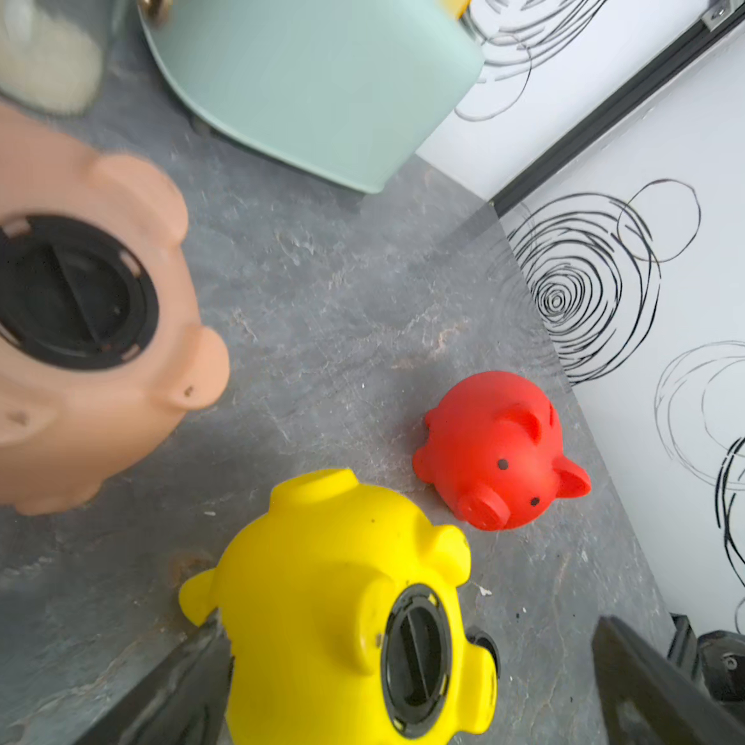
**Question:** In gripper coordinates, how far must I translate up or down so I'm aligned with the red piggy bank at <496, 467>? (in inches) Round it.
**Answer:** Move 3 inches down.

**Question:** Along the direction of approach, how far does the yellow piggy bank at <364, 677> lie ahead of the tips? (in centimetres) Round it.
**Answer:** 2 centimetres or so.

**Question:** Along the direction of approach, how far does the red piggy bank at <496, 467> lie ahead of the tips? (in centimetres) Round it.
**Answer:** 17 centimetres or so.

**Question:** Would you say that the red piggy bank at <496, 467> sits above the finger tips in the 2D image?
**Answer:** Yes.

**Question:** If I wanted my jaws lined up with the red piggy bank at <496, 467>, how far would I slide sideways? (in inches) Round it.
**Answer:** Should be 2 inches to the right.

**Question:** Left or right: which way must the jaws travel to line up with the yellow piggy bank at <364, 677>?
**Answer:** My answer: left.

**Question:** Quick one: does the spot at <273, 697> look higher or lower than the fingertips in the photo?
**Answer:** In the photo, the spot at <273, 697> appears lower than the fingertips.

